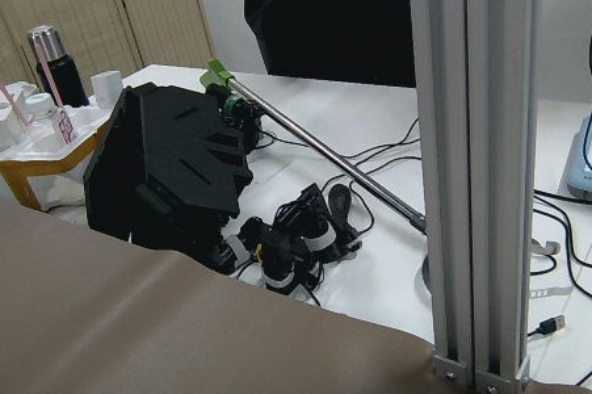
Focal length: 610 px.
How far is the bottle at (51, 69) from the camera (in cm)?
112.1
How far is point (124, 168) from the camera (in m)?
0.84
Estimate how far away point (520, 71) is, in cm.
31.4
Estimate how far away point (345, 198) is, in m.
0.87
